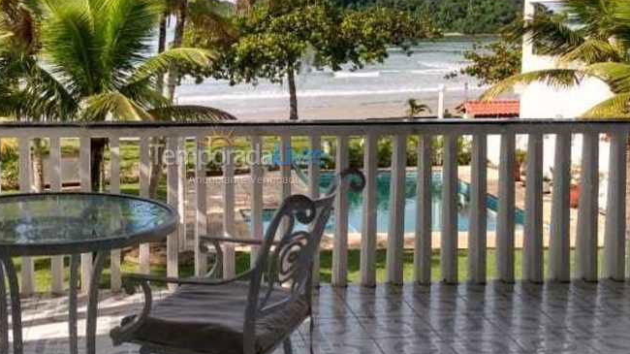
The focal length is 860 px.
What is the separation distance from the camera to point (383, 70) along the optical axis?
1214 inches

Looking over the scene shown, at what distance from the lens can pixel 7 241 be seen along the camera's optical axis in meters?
2.14

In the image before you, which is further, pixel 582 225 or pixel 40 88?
pixel 40 88

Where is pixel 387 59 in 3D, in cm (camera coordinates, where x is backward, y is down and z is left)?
(-2887, -393, -239)

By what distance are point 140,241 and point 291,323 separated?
455 mm

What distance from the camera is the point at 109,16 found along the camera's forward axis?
23.9 feet

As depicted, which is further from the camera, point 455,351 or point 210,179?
point 210,179

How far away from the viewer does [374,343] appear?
371 cm

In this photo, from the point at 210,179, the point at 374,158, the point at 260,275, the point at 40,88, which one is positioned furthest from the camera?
the point at 210,179

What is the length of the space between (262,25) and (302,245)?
2206 cm

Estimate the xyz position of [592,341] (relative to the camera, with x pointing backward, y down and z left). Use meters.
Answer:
(-3.84, 0.71, -1.19)

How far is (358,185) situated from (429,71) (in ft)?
97.8

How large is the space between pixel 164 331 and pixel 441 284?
284 cm

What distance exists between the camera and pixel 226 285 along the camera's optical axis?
2401mm

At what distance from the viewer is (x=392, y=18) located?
1043 inches

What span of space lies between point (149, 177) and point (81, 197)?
4.93ft

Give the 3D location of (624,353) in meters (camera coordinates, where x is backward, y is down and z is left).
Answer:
(-3.69, 0.73, -1.28)

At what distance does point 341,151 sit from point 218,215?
36.5ft

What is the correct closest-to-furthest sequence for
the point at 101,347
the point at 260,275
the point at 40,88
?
1. the point at 260,275
2. the point at 101,347
3. the point at 40,88

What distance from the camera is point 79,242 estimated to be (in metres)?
2.13

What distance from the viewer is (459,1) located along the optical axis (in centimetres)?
2763

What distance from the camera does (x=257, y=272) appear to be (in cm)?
194

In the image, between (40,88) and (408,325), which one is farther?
(40,88)
